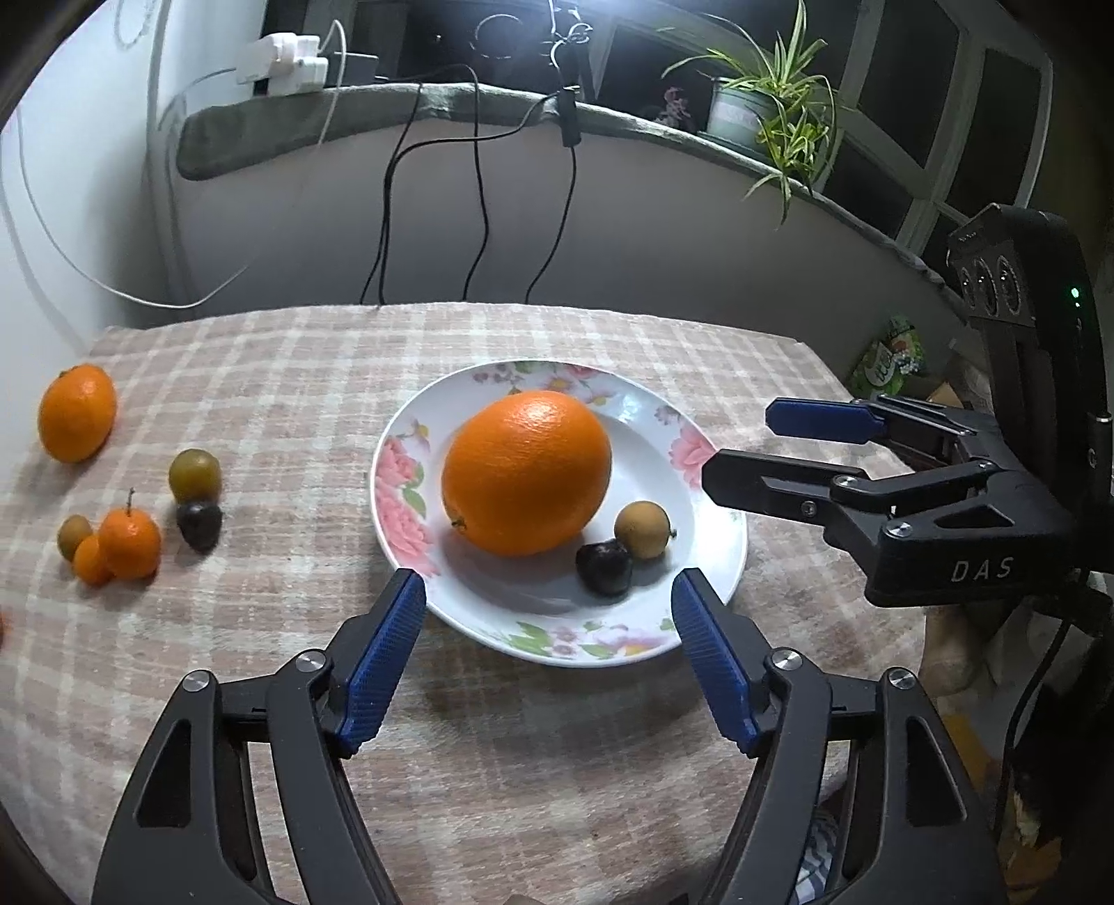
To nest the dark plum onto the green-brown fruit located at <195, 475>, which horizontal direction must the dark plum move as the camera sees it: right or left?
left
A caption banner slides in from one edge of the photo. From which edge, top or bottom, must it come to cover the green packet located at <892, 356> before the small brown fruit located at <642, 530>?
top
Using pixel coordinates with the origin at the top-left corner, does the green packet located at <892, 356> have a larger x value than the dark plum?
yes
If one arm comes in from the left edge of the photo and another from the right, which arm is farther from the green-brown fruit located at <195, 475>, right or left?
right
